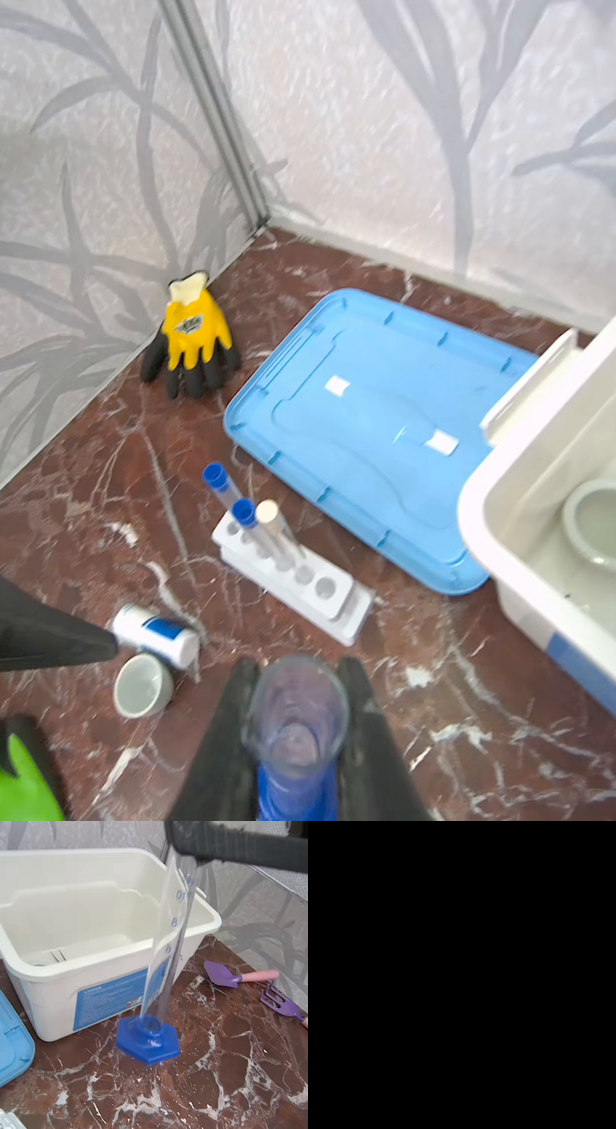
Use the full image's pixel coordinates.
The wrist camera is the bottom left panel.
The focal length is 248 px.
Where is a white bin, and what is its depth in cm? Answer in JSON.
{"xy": [47, 999], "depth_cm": 29.5}
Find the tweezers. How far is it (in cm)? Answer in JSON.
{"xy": [56, 954], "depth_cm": 49.8}
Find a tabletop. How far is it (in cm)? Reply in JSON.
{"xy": [164, 1116], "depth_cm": 37.1}
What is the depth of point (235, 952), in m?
0.735
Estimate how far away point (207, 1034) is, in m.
0.483
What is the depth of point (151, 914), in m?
0.508
